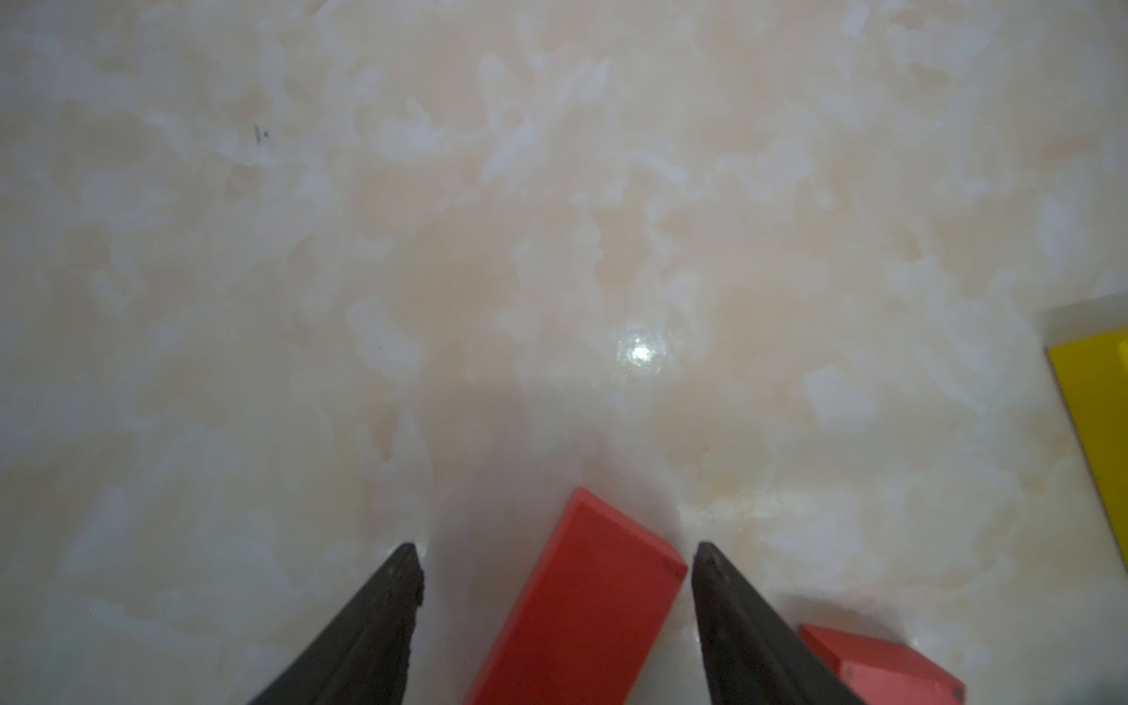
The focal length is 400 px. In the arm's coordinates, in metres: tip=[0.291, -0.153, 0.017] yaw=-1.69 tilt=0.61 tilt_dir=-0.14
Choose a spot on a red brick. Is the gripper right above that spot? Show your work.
Red brick: pixel (586, 610)
Where the gripper would land: (558, 566)
Offset right in the picture ≈ 0.007 m
Offset up in the picture ≈ -0.004 m
Picture right, in the arm's axes = (cos(yaw), sin(yaw)) = (cos(-1.69), sin(-1.69)) = (-0.119, -0.993)
Picture up, in the arm's axes = (-sin(yaw), cos(yaw)) = (0.993, -0.119)
Move = offset right * picture right + offset up * picture up = 0.007 * (-0.119, -0.993) + (-0.004) * (0.993, -0.119) = (-0.005, -0.006) m
New position = tip + move = (0.291, -0.153) + (-0.005, -0.006) = (0.286, -0.159) m
Distance to move = sqrt((-0.005)^2 + (-0.006)^2) = 0.008 m
Lined up (within 0.02 m)? 0.008 < 0.02, so yes
